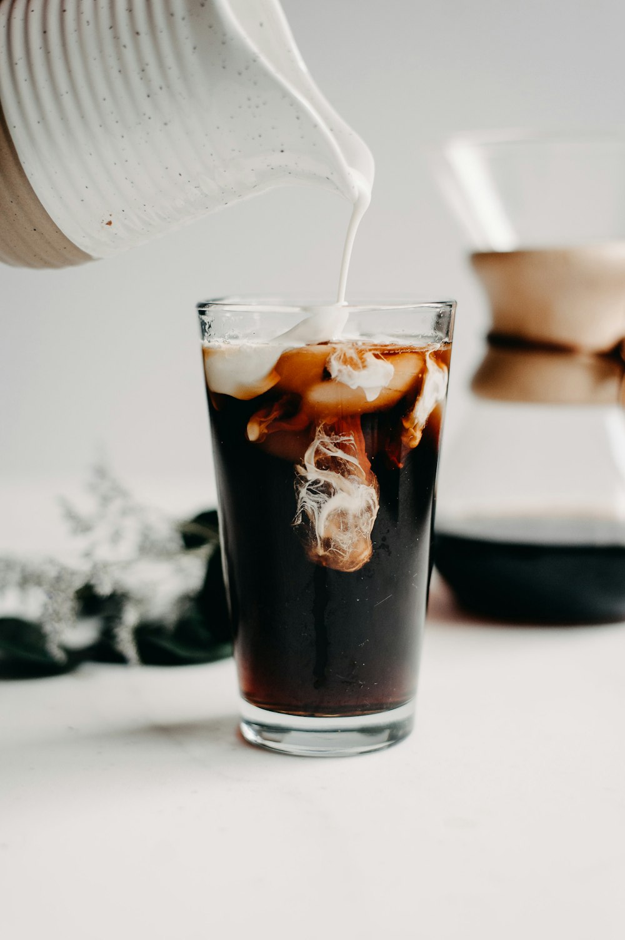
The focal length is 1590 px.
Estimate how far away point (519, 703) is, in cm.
59.5
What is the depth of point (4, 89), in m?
0.516
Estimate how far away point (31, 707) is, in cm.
58.6
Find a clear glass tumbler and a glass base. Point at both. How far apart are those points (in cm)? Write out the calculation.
Clear glass tumbler: pixel (326, 513), depth ≈ 51.7 cm
Glass base: pixel (325, 732), depth ≈ 53.4 cm
Difference in the image plane ≈ 7.4 cm
Depth difference = 53.4 − 51.7 = 1.7 cm
Total distance = √(difference in the image plane² + depth difference²) = √(7.4² + 1.7²) = 7.6 cm
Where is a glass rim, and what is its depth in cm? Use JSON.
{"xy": [313, 304], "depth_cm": 54.8}
